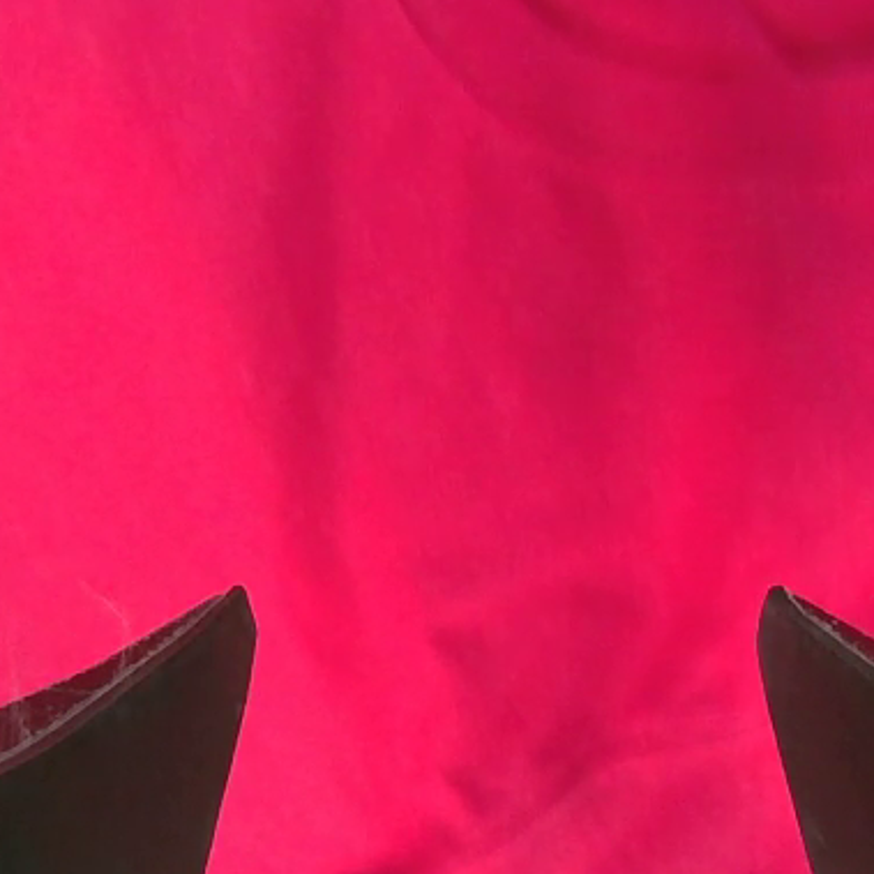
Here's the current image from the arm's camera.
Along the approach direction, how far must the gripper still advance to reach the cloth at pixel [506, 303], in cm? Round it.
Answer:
~10 cm
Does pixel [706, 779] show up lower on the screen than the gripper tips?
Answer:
yes
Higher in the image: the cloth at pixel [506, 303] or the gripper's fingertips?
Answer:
the cloth at pixel [506, 303]
